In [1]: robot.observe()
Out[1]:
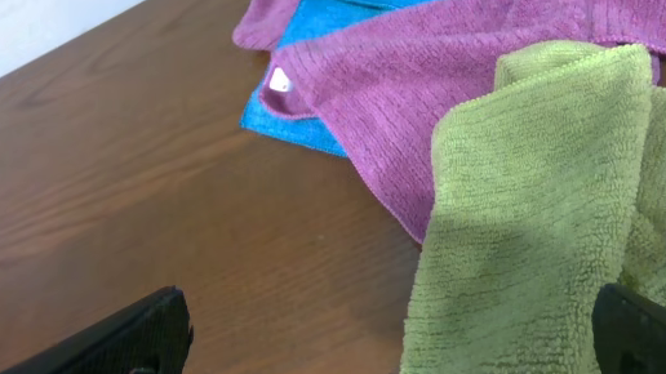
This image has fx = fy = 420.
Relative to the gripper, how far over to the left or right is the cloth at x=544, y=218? Roughly 65mm right for the cloth at x=544, y=218.
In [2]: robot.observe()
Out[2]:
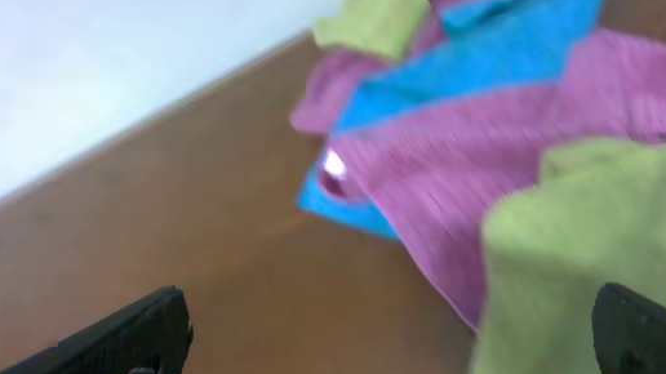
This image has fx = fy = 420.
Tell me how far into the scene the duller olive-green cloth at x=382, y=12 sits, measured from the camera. Around 427mm.
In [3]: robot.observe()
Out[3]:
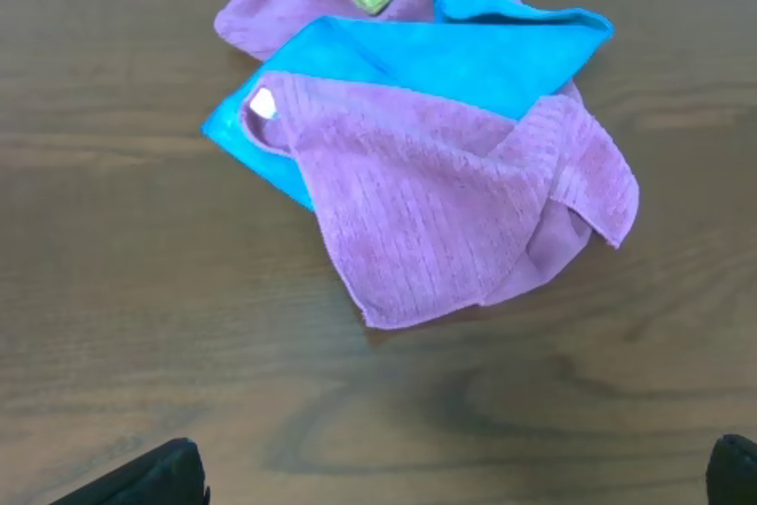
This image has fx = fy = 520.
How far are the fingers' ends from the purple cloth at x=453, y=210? 254mm away.
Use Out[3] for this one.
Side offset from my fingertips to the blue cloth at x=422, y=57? I'd say 21mm left.
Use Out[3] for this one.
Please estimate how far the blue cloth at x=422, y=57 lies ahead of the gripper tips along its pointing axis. Approx. 349mm.
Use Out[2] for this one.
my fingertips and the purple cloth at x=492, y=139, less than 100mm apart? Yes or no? No
